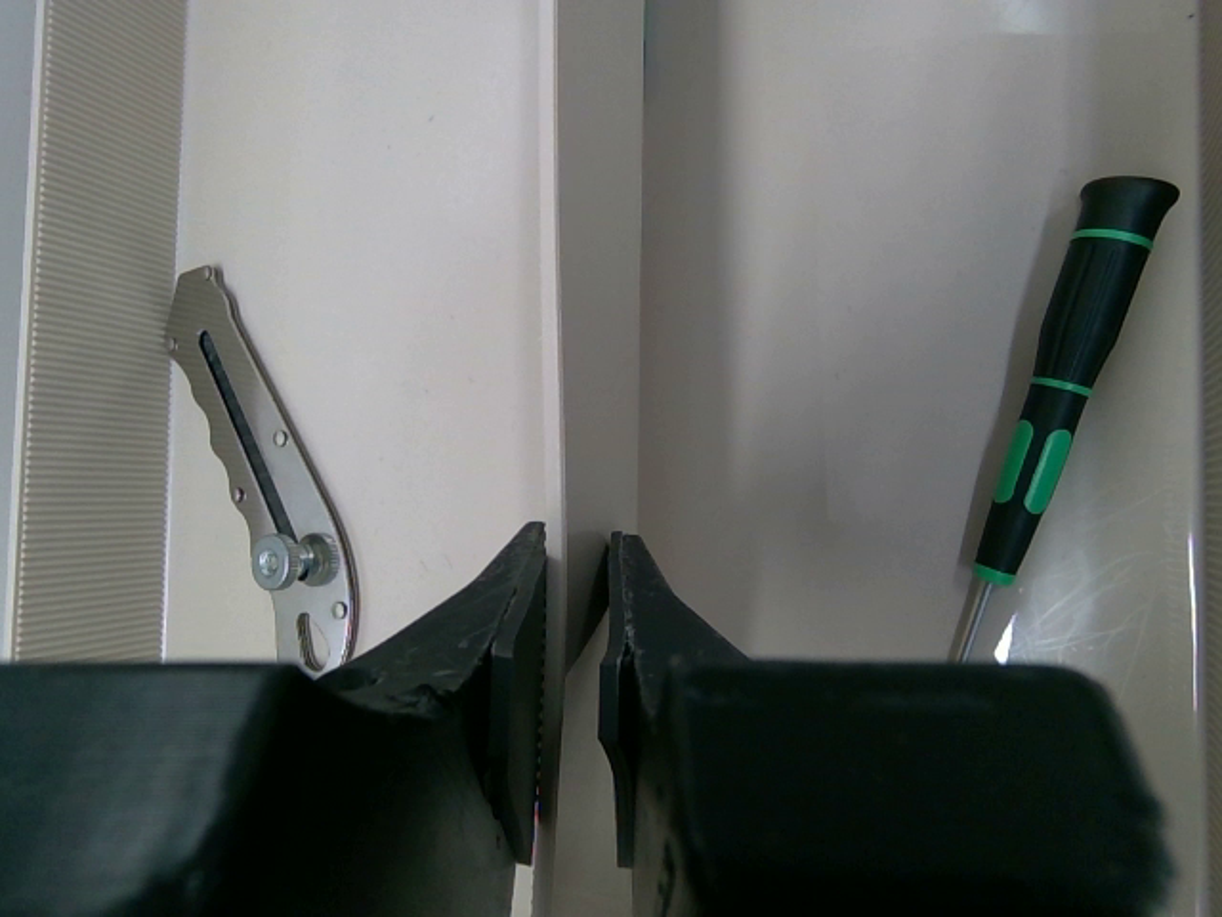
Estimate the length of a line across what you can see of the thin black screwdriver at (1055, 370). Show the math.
Real size ≈ 9.9 cm
Edges: (974, 565), (1137, 175)
Apparent size = sqrt((1137 - 974)^2 + (565 - 175)^2) = 423 px
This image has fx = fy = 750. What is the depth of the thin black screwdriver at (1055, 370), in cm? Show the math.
Depth = focal length * real size / apparent size = 750 * 9.9 / 423 = 17.6 cm
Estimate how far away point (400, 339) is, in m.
0.209
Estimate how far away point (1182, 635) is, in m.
0.167
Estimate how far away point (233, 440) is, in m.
0.237
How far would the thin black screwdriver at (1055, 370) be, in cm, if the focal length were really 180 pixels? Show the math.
Depth = focal length * real size / apparent size = 180 * 9.9 / 423 = 4.2 cm
